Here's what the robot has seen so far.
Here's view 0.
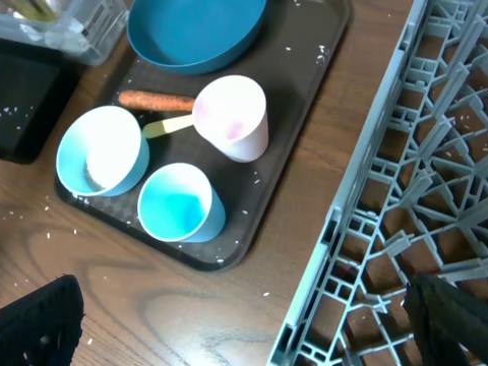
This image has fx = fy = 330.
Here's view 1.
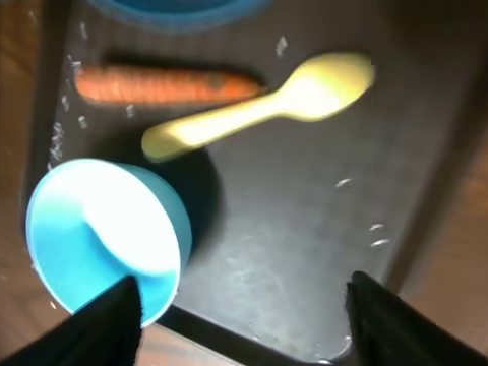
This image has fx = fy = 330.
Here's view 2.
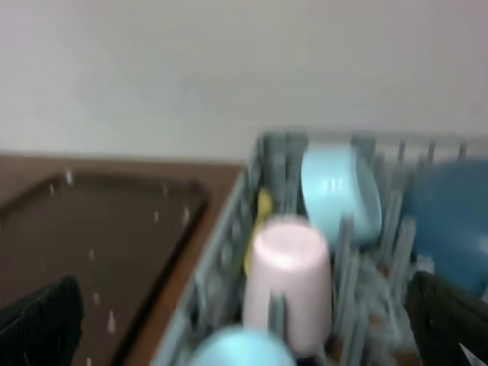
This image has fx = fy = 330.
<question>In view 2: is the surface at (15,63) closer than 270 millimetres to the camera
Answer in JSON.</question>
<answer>{"value": false}</answer>
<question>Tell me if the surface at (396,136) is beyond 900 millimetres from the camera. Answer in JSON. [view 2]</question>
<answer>{"value": false}</answer>
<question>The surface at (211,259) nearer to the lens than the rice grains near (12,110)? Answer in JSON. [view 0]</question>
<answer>{"value": true}</answer>
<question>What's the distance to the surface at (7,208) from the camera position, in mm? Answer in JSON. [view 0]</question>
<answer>{"value_mm": 470}</answer>
